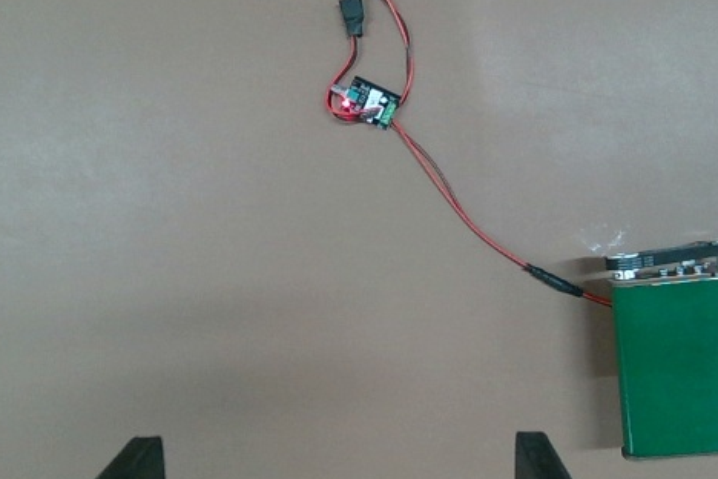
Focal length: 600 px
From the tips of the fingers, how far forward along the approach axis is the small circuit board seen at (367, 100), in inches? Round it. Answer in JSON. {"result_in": 16}
